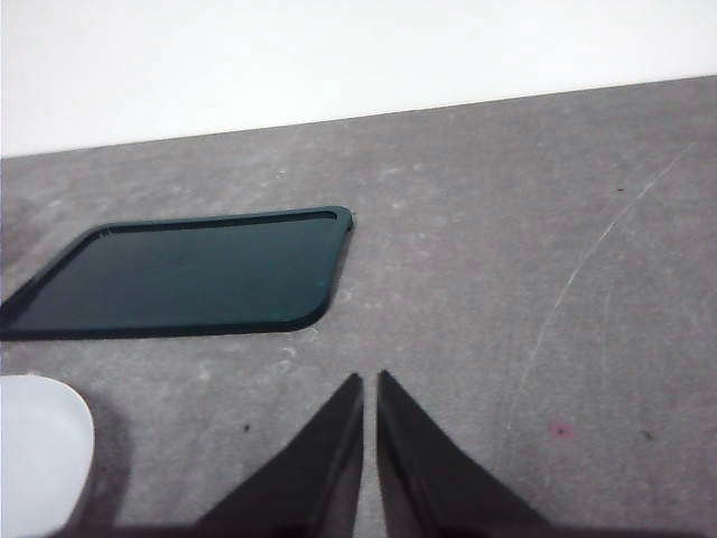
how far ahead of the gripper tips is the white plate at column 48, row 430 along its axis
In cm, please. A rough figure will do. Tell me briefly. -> Around 13cm to go.
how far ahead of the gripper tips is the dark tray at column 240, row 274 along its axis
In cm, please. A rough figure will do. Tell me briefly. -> Around 26cm to go.
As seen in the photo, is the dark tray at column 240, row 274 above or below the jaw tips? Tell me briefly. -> The dark tray at column 240, row 274 appears above the jaw tips in the photo.
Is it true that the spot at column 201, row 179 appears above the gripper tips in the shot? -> Yes.
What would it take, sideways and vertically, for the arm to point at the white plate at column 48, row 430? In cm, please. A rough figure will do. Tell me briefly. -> I'd say 18cm to the left and 12cm down.
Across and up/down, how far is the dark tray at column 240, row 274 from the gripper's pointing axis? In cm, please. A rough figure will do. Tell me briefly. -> Go 10cm to the left and 7cm down.
